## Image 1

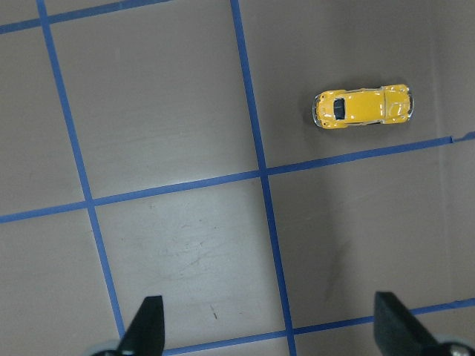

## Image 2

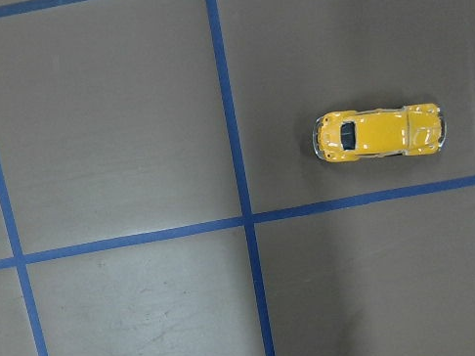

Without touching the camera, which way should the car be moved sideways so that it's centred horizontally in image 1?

Left.

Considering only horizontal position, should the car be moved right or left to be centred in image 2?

Left.

